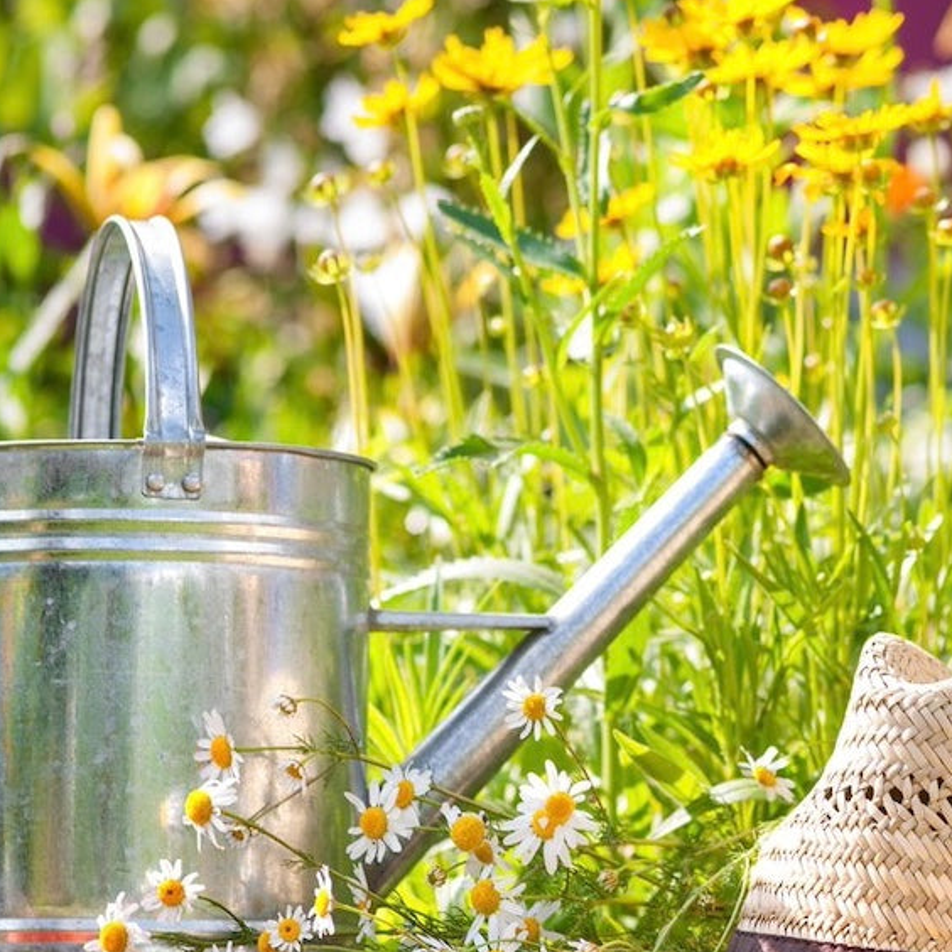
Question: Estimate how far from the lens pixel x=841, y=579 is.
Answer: About 165.6 cm

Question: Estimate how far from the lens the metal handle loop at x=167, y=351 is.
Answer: About 146.0 cm

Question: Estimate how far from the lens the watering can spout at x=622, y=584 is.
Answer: About 154.4 cm

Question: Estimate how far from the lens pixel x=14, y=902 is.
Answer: About 146.7 cm

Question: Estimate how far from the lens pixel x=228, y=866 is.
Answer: About 147.4 cm

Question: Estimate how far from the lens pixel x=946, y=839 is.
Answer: About 134.0 cm

